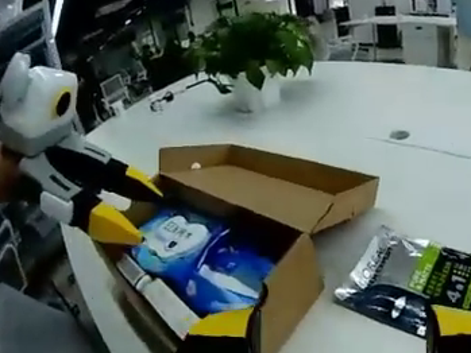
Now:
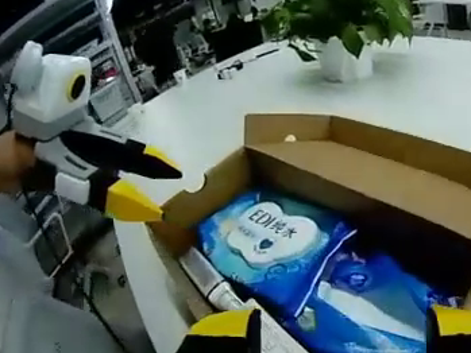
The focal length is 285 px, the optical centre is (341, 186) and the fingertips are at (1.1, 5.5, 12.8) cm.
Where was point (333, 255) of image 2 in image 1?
[213, 247]
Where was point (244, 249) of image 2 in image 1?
[158, 250]
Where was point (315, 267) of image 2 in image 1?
[200, 255]
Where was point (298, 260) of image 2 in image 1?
[193, 253]
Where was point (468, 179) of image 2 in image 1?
[310, 183]
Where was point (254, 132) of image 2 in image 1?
[166, 162]
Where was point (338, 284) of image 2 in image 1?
[218, 269]
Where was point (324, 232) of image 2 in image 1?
[210, 232]
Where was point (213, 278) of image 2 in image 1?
[139, 273]
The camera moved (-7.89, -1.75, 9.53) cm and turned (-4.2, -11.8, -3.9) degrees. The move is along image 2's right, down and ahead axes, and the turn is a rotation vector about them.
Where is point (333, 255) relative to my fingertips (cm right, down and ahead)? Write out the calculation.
Match in image 1: (213, 247)
Lens distortion: too large to triangulate
Depth ~ 23.0 cm
Right of the camera = (x - centre x) * depth / focal length = (333 - 341) * 23.0 / 285 = -0.6 cm
Down from the camera = (y - centre y) * depth / focal length = (255 - 186) * 23.0 / 285 = 5.6 cm
From the fingertips = (right, down, depth) - fingertips = (-0.6, 5.6, 23.0) - (1.1, 5.5, 12.8) = (-1.7, 0.1, 10.2) cm
Would closing now pinch that exact spot? no
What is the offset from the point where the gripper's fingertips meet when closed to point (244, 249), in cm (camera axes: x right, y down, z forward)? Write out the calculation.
Match in image 1: (158, 250)
Lens distortion: too large to triangulate
Depth ~ 26.0 cm
Right of the camera ~ -9.4 cm
Down from the camera ~ 6.2 cm
From the fingertips = (right, down, depth) - fingertips = (-9.4, 6.2, 26.0) - (1.1, 5.5, 12.8) = (-10.5, 0.7, 13.2) cm
Would closing now pinch that exact spot? no
